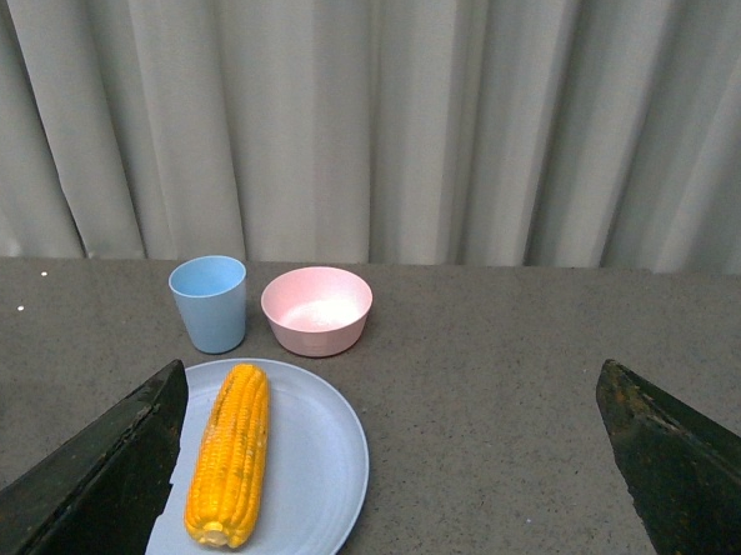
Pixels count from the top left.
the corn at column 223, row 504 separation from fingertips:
27.5 centimeters
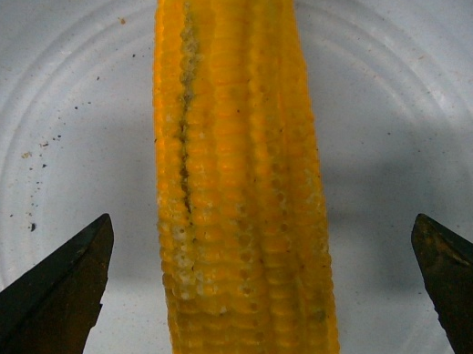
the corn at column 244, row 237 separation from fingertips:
1.5 centimeters
